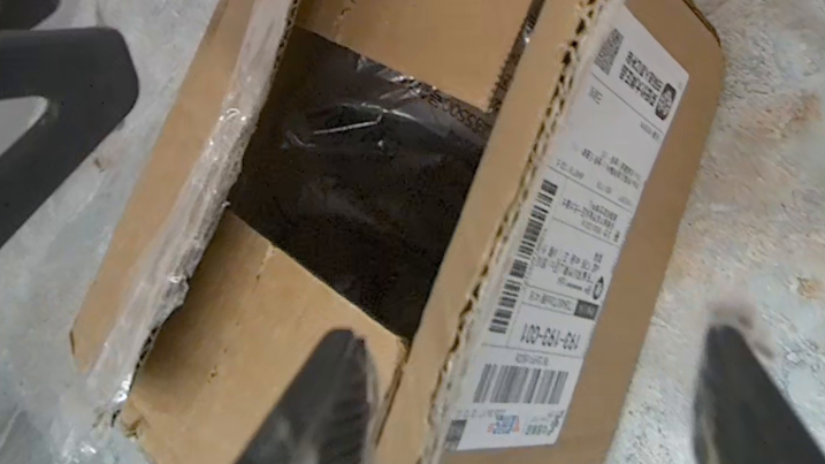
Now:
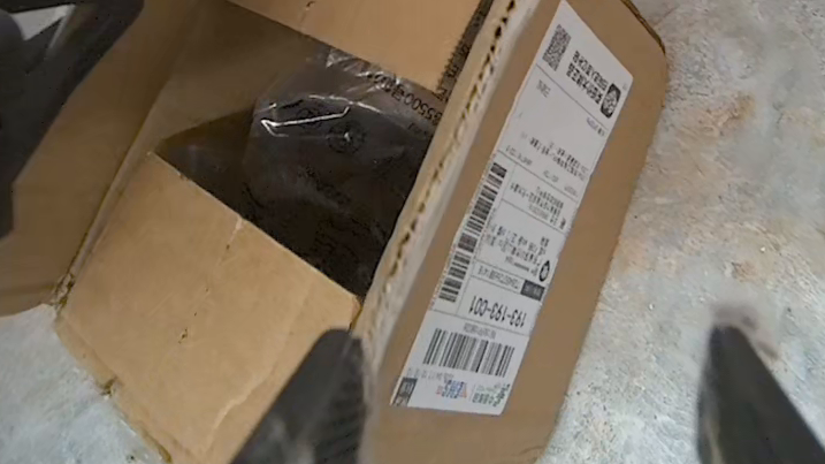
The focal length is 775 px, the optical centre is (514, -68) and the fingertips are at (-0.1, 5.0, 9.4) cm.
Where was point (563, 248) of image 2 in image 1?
[616, 262]
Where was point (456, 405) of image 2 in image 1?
[508, 441]
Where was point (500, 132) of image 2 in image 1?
[549, 146]
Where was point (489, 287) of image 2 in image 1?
[541, 312]
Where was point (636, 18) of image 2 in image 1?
[691, 11]
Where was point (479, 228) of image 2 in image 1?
[530, 251]
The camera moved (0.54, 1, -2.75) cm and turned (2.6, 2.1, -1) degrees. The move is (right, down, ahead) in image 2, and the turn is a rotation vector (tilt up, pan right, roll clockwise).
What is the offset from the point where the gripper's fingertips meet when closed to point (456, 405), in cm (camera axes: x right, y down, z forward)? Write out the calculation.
Same point in image 1: (508, 441)
Lens distortion: small
With the camera's turn undone = (508, 441) rotated by (-2.6, -2.1, 1) degrees = (469, 493)
Shift in y = 493 - 405 = 88 px
Pixels from centre = 493 - (-68) = 561 px
Depth = (focal length * move down - pixels from centre * move ahead) / shift = (775 * 1 - 561 * (-2.75)) / 88 = (775 - (-1542.75)) / 88 = 2317.75 / 88 = 26.3 cm
Right of the camera: about -1.9 cm
Down from the camera: about 14.9 cm
Offset = (right, down, depth) - fingertips = (-1.9, 14.9, 26.3) - (-0.1, 5.0, 9.4) = (-1.8, 9.9, 16.9) cm
Would the fingertips close on that exact spot? no
